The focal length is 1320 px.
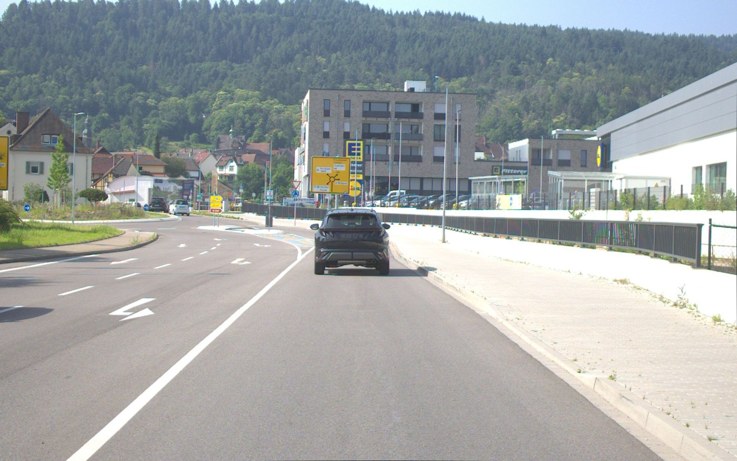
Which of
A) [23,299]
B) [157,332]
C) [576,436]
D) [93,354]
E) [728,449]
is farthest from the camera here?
[23,299]

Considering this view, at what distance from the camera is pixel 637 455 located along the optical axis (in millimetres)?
8600

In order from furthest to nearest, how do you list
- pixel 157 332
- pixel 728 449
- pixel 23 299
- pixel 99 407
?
pixel 23 299, pixel 157 332, pixel 99 407, pixel 728 449

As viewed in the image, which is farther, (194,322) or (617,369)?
(194,322)

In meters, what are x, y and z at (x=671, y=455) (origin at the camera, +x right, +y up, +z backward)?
(2.01, -1.50, -8.63)

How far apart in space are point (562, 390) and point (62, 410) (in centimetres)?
439

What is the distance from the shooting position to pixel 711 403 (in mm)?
10274

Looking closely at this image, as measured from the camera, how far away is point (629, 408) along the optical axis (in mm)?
10235

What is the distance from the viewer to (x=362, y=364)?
13670 millimetres

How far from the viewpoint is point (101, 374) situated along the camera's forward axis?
495 inches

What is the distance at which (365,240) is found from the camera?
103 ft

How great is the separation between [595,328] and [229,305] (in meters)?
7.01

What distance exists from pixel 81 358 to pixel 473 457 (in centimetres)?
652

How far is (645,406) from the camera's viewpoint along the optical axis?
10.1 metres

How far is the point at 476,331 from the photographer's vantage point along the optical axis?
17738 mm

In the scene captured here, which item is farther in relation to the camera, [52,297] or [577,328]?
[52,297]

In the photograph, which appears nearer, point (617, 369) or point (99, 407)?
point (99, 407)

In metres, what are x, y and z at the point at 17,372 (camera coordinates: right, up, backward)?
(-3.34, -1.39, -12.59)

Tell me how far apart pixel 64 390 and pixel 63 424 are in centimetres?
199

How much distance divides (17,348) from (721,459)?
922 centimetres

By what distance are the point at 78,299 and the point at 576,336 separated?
1076cm

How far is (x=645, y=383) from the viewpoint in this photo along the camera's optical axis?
460 inches

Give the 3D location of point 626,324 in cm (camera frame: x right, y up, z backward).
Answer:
(361, -135, -1824)
